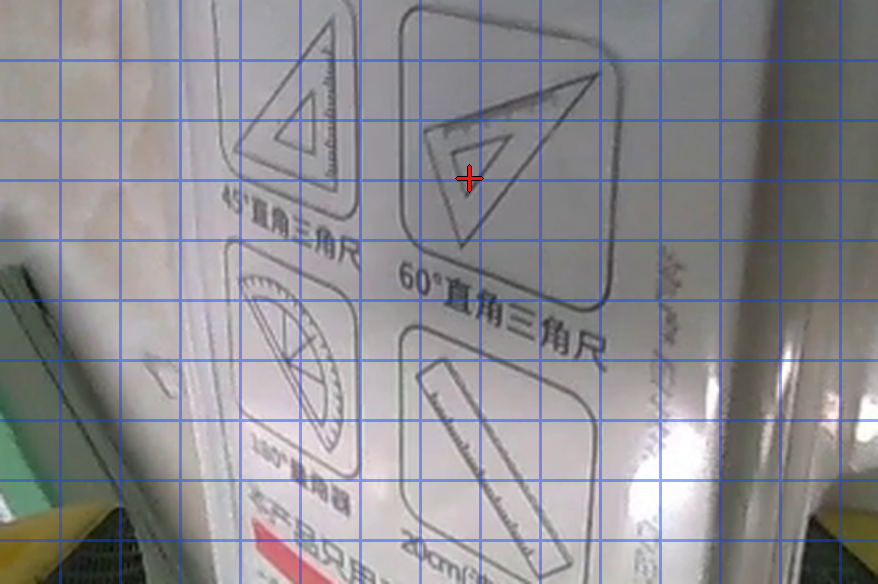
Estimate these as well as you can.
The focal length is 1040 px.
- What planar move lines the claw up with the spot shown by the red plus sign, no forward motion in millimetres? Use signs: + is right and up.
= (+0, +28)
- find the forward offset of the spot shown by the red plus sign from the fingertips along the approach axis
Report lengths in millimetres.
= 21
